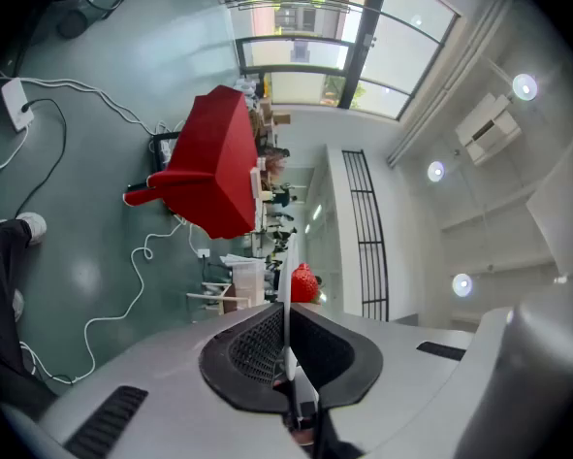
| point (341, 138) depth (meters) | 3.96 |
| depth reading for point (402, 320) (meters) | 3.05 |
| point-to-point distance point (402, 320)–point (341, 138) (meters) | 5.58 |
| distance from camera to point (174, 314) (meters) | 0.98 |
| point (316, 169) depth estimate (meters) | 5.41 |
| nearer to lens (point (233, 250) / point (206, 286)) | point (206, 286) |
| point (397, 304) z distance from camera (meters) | 3.17 |
